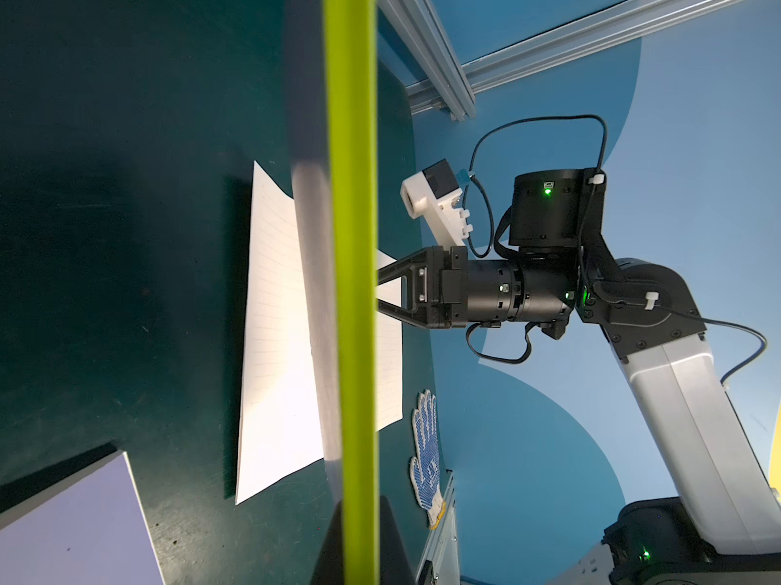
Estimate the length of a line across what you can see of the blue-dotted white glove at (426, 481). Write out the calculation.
Actual size ≈ 21.9 cm
Edges: (418, 397), (431, 529)
Size in the image = √((431 - 418)² + (529 - 397)²) = 133 px
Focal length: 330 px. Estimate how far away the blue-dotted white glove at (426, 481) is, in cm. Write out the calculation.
Depth = focal length · actual size / size in the image = 330 · 21.9 / 133 = 54.3 cm
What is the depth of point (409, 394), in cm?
50.6
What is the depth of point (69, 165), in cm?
14.1
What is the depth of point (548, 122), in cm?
52.8
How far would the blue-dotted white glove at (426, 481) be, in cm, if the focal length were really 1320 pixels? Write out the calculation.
Depth = focal length · actual size / size in the image = 1320 · 21.9 / 133 = 217.4 cm
